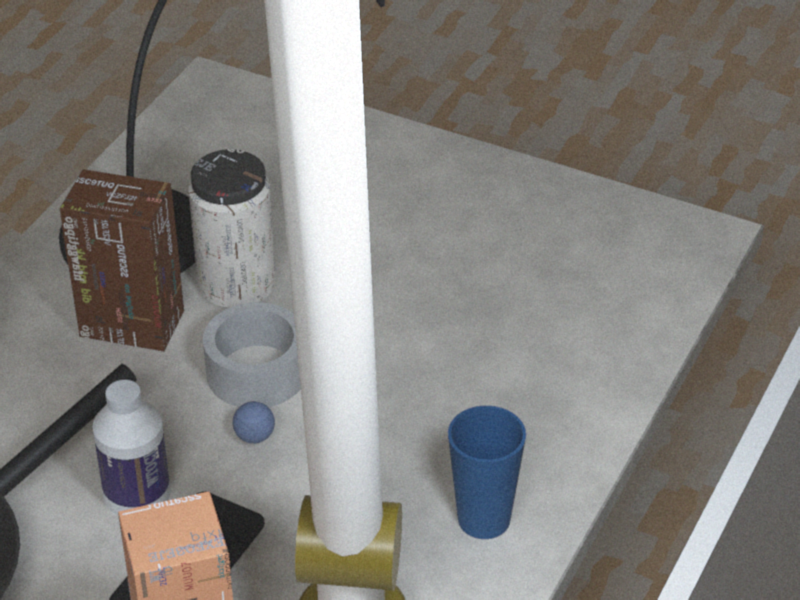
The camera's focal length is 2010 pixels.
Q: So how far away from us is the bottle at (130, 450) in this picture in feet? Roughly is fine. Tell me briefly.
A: That's 6 ft.
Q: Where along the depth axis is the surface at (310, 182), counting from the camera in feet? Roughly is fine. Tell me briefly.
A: About 4 ft from the camera.
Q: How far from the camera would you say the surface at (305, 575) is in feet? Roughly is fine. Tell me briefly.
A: The surface at (305, 575) sits about 5 ft away.
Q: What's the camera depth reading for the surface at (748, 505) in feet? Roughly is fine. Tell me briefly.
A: About 5 ft.
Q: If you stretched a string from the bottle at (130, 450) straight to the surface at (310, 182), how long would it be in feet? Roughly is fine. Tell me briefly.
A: About 2 ft apart.
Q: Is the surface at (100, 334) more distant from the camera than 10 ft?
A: No.
